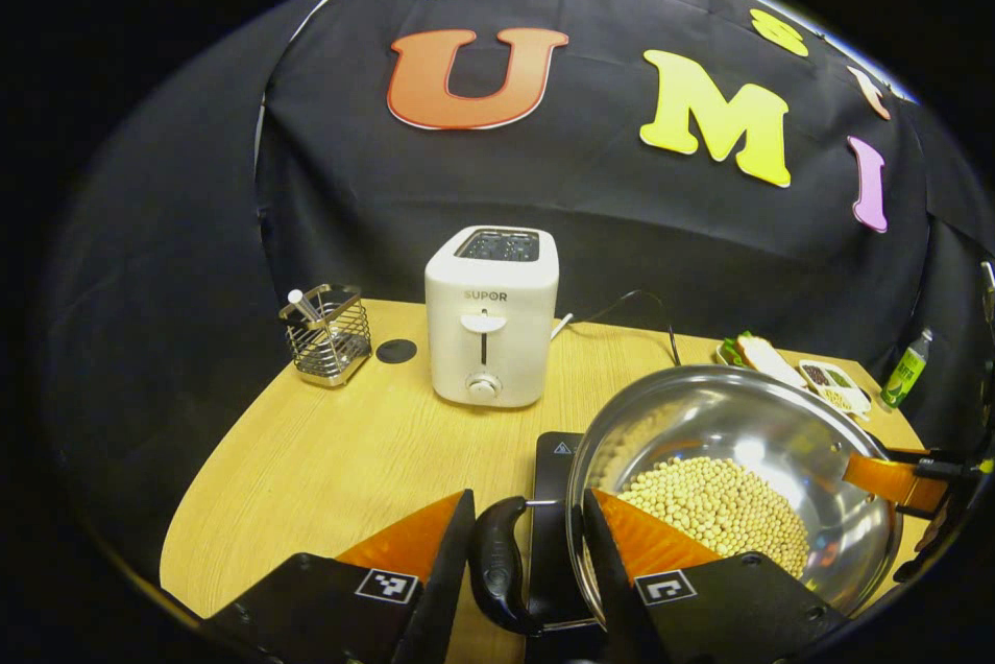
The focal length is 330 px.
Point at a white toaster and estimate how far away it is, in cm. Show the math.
Pixel: (492, 269)
Endpoints: (428, 316), (553, 316)
Size in the image = 553 − 428 = 125 px
Physical size ≈ 10.5 cm
Distance from the camera = focal length × physical size / size in the image = 330 × 10.5 / 125 = 27.7 cm
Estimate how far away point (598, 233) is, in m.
0.524
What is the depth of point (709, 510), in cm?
17.6
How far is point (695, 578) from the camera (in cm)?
6.0
